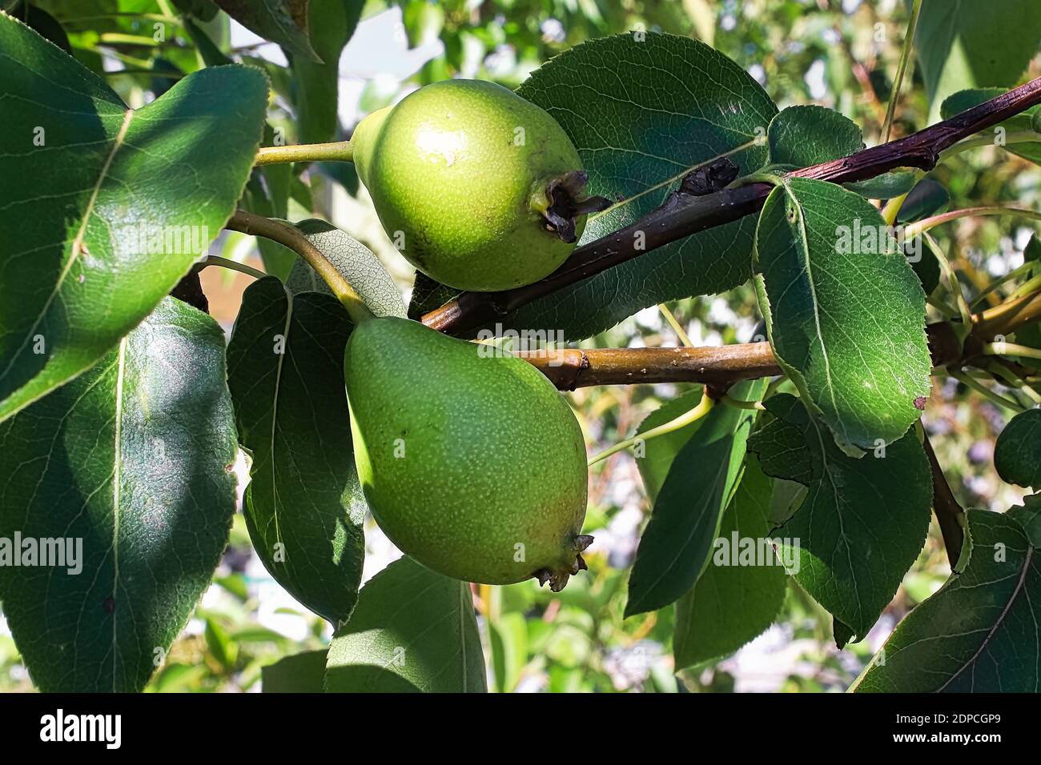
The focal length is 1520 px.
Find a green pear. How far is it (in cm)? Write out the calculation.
Location: (467, 454)
Edge pixels: (358, 327), (566, 581)
Size in pixels = sqrt((566 - 358)^2 + (581 - 327)^2) = 328 px
True size: about 5.4 cm
Depth = focal length * true size / size in pixels = 1520 * 5.4 / 328 = 25.0 cm
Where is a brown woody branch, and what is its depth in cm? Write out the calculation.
Location: (691, 363)
Edge pixels: (524, 359), (958, 346)
Size in pixels = sqrt((958 - 524)^2 + (359 - 346)^2) = 434 px
True size: about 8.7 cm
Depth = focal length * true size / size in pixels = 1520 * 8.7 / 434 = 30.5 cm
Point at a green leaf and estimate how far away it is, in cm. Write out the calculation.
Location: (300, 443)
Edge pixels: (271, 278), (334, 625)
Size in pixels = sqrt((334 - 271)^2 + (625 - 278)^2) = 353 px
True size: about 6.5 cm
Depth = focal length * true size / size in pixels = 1520 * 6.5 / 353 = 28.0 cm
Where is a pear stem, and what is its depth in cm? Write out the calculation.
Location: (306, 254)
Edge pixels: (235, 210), (371, 312)
Size in pixels = sqrt((371 - 235)^2 + (312 - 210)^2) = 170 px
True size: about 3.1 cm
Depth = focal length * true size / size in pixels = 1520 * 3.1 / 170 = 27.7 cm
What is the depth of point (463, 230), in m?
0.252
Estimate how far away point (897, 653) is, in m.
0.301
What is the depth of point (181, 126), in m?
0.237
